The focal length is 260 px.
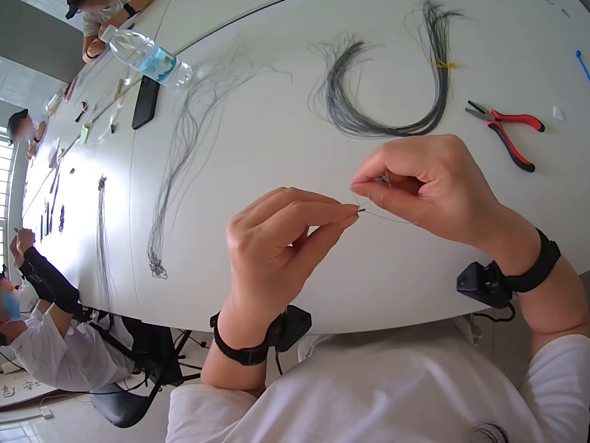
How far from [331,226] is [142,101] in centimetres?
57.0

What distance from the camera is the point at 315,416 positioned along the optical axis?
7.07 inches

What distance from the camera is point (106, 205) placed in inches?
20.78

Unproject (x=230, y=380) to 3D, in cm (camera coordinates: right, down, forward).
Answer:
(-8.2, 19.7, 26.9)

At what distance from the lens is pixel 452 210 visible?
0.15 m

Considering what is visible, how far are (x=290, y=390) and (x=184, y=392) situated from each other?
14.7 centimetres

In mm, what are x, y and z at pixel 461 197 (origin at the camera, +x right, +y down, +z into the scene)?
(111, -16, 146)

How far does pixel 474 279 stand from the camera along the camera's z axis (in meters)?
0.20

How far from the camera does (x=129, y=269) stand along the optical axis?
46.8 cm

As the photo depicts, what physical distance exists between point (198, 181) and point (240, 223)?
258 millimetres

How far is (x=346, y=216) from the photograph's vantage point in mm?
183

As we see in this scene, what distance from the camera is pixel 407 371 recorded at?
0.679ft

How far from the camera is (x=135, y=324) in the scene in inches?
34.68

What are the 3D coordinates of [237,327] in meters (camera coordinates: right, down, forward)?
(-0.054, 0.097, 0.219)

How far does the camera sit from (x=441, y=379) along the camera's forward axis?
0.607 feet
